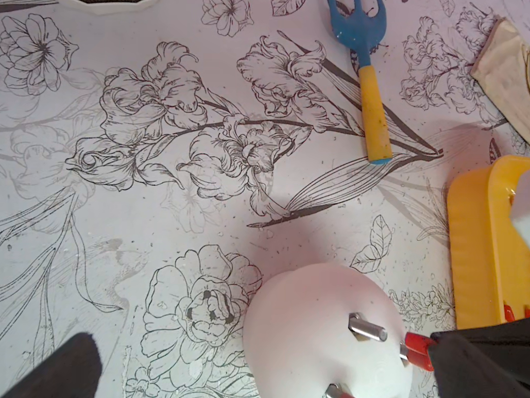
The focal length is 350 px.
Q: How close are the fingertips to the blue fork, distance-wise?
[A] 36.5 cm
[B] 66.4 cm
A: A
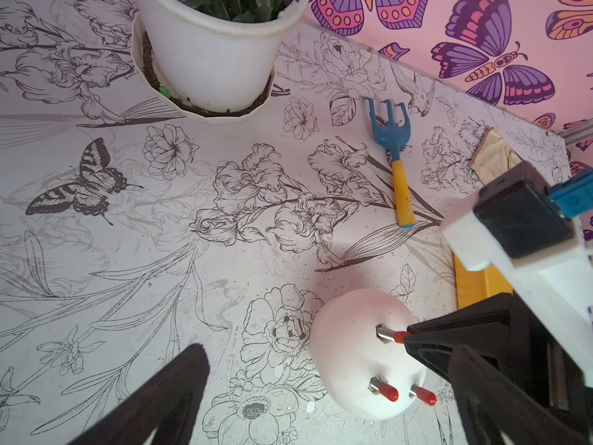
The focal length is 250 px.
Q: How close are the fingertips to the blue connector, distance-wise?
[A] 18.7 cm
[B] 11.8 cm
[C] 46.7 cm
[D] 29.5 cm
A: B
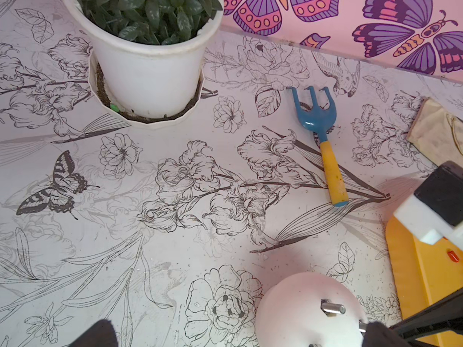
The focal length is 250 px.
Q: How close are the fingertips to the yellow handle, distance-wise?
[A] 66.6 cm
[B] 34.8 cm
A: B
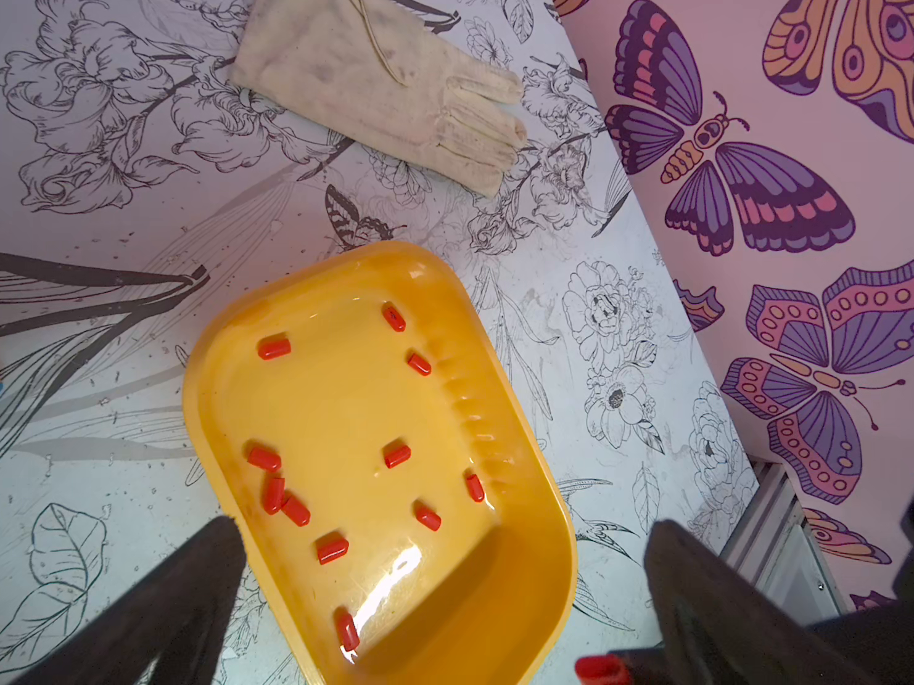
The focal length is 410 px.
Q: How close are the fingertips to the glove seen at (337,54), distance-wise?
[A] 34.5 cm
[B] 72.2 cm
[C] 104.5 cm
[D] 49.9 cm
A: A
